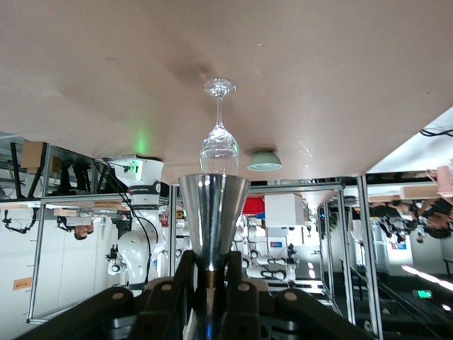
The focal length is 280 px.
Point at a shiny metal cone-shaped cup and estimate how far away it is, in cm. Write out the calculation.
Location: (213, 197)
Edge pixels: (212, 174), (228, 251)
Apparent size = √((228 - 212)² + (251 - 174)²) = 79 px
Physical size ≈ 4.2 cm
Depth = focal length · physical size / apparent size = 280 · 4.2 / 79 = 14.9 cm
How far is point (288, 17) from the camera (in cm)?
37.7
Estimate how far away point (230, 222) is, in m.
0.142
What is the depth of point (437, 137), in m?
1.004
